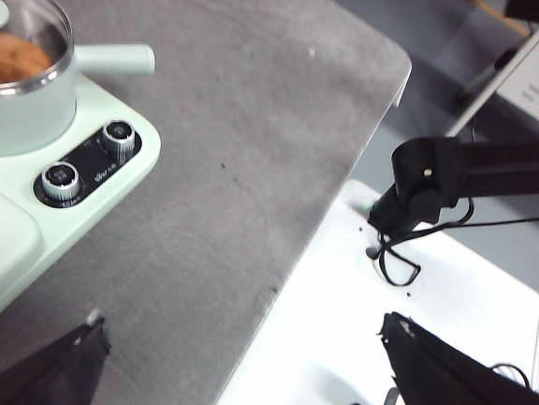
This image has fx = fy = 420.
**Question:** Estimate depth: the steamer @ 7,116.
**Answer:** 0.382 m

**Question:** Can you see if the steamer @ 7,116 is left of the fingertips?
**Answer:** yes

